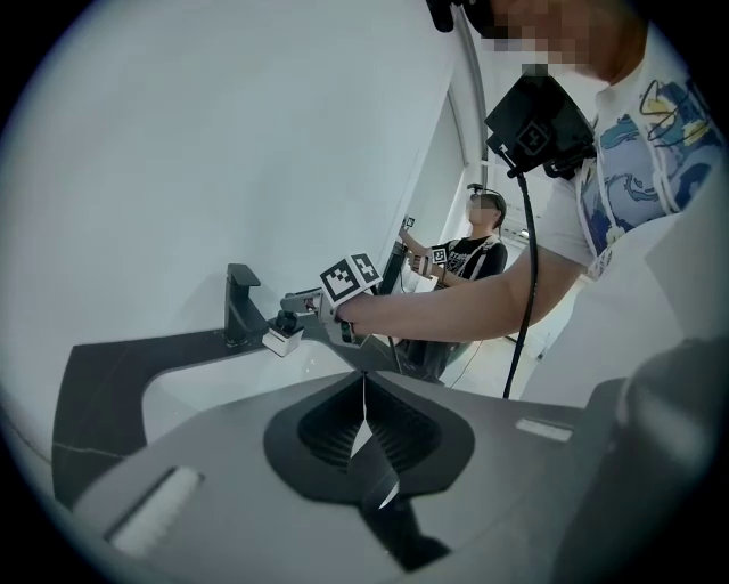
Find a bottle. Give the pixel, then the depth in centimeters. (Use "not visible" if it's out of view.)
not visible
What's the camera's distance to the surface at [496, 379]? Reply in plain English.
Roughly 175.7 centimetres from the viewpoint.
Which is the more faraway one, the surface at [316, 363] or the surface at [261, 354]? Reply in plain English.
The surface at [316, 363], by depth.
distance from camera to the faucet? Reply in plain English. (Use "not visible" if it's out of view.)
The faucet sits about 29.0 centimetres away.
